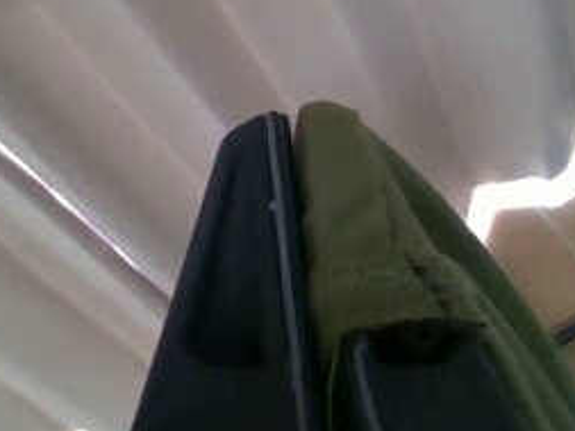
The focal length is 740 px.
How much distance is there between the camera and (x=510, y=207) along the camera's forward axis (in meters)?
1.190

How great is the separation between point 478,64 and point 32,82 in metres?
0.533

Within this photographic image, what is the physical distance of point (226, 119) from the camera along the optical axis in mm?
814

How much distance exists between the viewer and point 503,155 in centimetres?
109.4

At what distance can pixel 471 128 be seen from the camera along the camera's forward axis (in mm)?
1029

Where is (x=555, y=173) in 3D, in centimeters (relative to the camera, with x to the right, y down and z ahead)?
(39.8, -6.6, 115.1)

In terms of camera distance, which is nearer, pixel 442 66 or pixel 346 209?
pixel 346 209

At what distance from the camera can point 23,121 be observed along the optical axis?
0.728m

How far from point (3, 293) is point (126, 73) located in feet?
1.160

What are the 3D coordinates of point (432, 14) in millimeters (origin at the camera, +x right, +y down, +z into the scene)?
(162, -230, 850)

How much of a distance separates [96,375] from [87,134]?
450mm

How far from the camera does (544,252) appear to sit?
3.752 feet

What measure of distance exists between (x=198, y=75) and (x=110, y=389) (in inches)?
22.60

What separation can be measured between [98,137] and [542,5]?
536mm

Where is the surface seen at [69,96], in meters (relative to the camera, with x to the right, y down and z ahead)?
(-0.228, -0.124, 0.754)

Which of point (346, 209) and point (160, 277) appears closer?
point (346, 209)

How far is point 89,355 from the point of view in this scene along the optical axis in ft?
3.503

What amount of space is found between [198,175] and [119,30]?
0.245 m

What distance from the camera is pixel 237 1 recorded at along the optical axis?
2.436 ft

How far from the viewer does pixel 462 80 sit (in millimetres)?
945
